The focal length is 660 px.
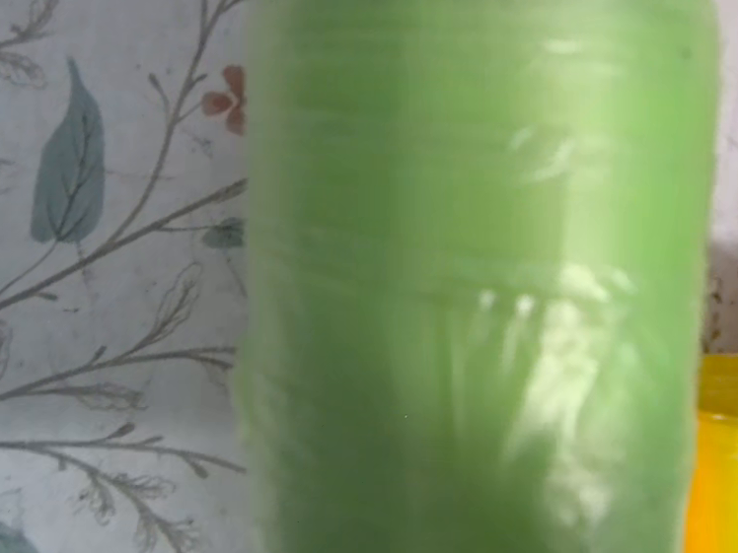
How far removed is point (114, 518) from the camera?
0.156 meters

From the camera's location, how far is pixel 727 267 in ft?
0.559

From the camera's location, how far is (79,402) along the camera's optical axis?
0.152 meters

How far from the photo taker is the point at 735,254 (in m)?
0.170

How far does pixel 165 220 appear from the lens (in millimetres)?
149

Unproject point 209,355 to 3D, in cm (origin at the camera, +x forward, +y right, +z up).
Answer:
(15.4, -3.3, -1.5)

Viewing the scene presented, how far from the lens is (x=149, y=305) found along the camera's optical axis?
0.151 m

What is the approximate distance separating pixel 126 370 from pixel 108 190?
1.41 inches

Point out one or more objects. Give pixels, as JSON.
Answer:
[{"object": "light-green roll", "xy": [480, 252]}]

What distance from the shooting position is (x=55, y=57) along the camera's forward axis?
14.2 centimetres

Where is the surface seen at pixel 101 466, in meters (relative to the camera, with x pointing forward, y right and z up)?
(0.154, -0.055, -0.036)

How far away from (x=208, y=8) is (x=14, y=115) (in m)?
0.044

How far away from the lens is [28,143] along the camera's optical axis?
14.4cm
